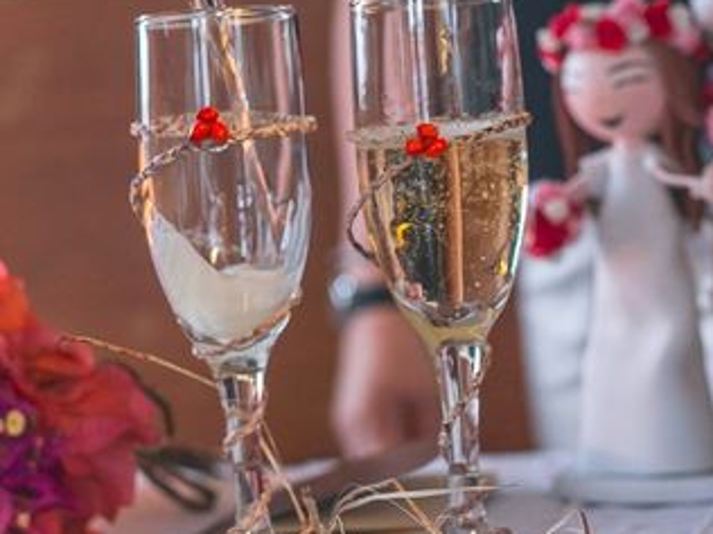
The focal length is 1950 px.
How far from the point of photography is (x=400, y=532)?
0.77m

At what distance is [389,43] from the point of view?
64cm

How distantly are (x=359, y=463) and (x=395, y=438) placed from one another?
0.99 feet

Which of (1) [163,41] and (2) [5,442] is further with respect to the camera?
(2) [5,442]

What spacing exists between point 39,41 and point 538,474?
4.18ft

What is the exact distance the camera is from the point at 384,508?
815 mm

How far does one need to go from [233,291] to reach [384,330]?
54cm

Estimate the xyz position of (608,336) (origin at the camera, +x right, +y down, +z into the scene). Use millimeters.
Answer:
(113, 32, 875)

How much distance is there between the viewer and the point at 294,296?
0.67 m

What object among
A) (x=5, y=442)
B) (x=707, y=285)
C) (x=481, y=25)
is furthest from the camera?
(x=707, y=285)

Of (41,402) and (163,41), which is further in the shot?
(41,402)

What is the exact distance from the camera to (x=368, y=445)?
1.15 m

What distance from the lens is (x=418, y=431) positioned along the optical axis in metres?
1.18

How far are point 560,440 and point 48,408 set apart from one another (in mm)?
461

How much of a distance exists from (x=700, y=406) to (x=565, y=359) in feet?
1.10

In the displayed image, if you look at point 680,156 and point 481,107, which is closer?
point 481,107

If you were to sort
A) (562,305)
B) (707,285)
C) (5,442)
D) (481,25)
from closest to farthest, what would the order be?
(481,25)
(5,442)
(707,285)
(562,305)

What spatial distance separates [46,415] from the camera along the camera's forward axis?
0.80 metres

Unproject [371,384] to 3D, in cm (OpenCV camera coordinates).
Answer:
(1, 7, 118)

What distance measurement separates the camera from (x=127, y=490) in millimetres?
797

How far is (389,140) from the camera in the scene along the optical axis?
0.65 meters

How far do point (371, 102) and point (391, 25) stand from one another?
3cm

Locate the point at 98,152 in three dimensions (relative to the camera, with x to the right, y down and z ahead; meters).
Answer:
(-0.28, -0.12, 2.12)
